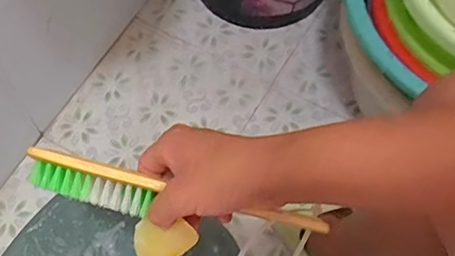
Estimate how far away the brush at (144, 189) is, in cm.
34.1
